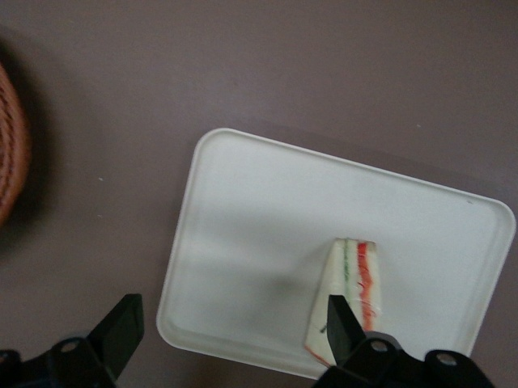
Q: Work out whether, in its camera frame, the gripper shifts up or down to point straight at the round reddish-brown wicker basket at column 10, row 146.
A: up
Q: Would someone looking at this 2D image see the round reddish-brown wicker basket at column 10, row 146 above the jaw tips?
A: yes
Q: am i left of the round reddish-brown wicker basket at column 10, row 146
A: no
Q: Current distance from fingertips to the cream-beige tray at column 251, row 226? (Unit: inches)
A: ~8.0 inches
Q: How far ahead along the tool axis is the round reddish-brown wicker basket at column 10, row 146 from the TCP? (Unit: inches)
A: ~6.1 inches
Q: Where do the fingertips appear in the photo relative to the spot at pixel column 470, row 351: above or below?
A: above
